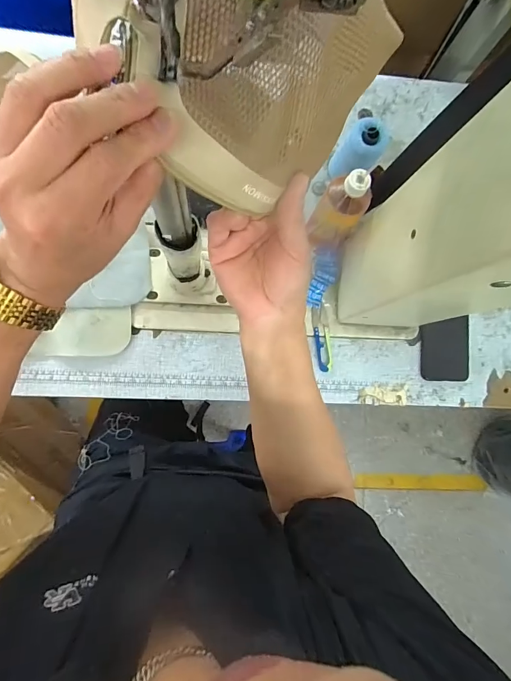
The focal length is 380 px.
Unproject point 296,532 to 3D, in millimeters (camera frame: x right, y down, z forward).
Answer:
(35, 169, 330)

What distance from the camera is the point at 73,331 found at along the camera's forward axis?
1.986 ft

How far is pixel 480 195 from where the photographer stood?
314 millimetres

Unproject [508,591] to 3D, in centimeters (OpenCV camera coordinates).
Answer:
(80.0, 79.6, 119.1)

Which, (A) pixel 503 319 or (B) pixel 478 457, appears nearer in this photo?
(A) pixel 503 319

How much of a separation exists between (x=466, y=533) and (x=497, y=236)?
1387mm

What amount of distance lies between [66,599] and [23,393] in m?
0.456

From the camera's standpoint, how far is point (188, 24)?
20.5 cm

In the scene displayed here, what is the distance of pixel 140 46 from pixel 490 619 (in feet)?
5.342

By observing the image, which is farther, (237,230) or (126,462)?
(126,462)

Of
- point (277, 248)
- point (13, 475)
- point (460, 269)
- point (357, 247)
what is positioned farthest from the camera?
point (13, 475)

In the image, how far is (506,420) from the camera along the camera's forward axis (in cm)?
125.3

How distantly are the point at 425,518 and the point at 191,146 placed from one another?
1505 mm

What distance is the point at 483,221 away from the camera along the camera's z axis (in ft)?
1.024

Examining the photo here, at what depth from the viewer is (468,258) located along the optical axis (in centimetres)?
33.1

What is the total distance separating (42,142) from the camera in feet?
0.559

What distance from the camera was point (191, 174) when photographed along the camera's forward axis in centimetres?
22.7

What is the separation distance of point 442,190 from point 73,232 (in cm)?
33.7

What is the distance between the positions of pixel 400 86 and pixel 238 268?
635 millimetres

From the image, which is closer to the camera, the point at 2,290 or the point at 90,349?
the point at 2,290

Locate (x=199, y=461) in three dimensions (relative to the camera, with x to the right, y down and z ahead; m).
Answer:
(-0.093, 0.197, 0.612)

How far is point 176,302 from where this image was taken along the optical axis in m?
0.630

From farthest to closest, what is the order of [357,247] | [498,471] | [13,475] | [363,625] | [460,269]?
[498,471]
[13,475]
[357,247]
[460,269]
[363,625]
